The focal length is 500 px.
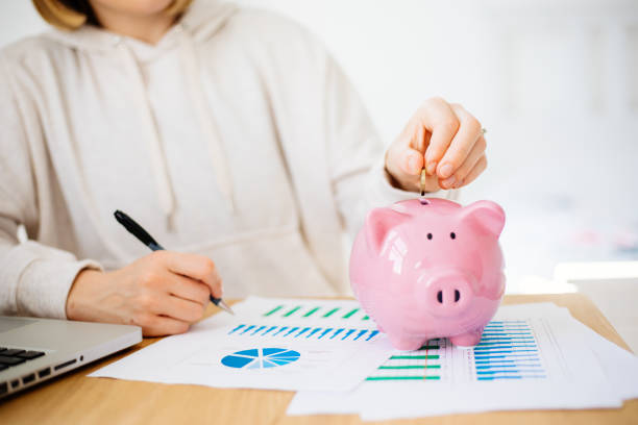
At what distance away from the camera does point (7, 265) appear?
0.69 m

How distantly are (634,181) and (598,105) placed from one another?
424mm

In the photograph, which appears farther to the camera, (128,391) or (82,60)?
(82,60)

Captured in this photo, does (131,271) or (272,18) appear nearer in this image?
(131,271)

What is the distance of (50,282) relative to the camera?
2.19 feet

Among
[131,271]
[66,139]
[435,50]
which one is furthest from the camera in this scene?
[435,50]

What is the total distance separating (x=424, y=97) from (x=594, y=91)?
935 mm

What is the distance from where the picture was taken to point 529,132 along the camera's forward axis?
2508 mm

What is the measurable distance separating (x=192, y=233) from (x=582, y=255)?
6.37 feet

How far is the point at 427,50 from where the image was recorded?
2.26 metres

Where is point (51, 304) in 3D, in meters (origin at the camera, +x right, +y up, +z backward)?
(-0.36, -0.12, -0.67)

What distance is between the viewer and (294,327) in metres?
0.62

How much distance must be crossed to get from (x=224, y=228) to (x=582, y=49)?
2.22m

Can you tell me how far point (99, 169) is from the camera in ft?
3.19

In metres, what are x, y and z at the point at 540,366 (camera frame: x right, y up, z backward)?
(0.20, -0.14, -0.44)

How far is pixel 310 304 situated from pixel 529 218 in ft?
7.03

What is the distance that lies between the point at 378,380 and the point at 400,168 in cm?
30

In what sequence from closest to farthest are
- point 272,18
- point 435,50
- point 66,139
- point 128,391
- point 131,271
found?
1. point 128,391
2. point 131,271
3. point 66,139
4. point 272,18
5. point 435,50

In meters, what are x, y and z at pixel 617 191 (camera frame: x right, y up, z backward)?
(1.51, 0.11, -2.52)

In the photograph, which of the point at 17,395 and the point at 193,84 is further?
the point at 193,84

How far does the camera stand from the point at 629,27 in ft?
7.95

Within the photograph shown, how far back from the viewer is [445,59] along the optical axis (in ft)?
7.55

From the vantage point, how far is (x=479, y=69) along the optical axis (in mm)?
2340
